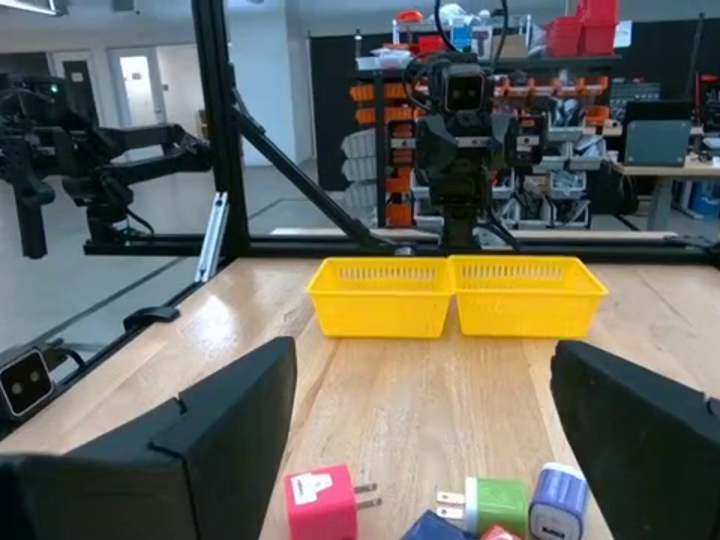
Tell me the distance between the camera and the spot at pixel column 632, row 44. Use a full sentence.
Along the camera's viewing axis, the spot at pixel column 632, row 44 is 4.22 metres out.

Give the depth of the long yellow two-compartment tray @ column 458, row 293 relative to the camera. Use a full sentence.
From the lens, the long yellow two-compartment tray @ column 458, row 293 is about 0.48 metres away.

Estimate the distance between the camera and the spot at pixel column 357, row 351. Use a full sentence.
Looking through the camera, the spot at pixel column 357, row 351 is about 0.49 metres away.

Say whether the spot at pixel column 185, row 59 sits closer to the lens than the spot at pixel column 458, row 348 does. (yes/no)
no

I want to know how far the long yellow two-compartment tray @ column 458, row 293 is from the spot at pixel column 660, row 62. Use a full sentence.
The real-world distance between the long yellow two-compartment tray @ column 458, row 293 and the spot at pixel column 660, row 62 is approximately 4.85 metres.

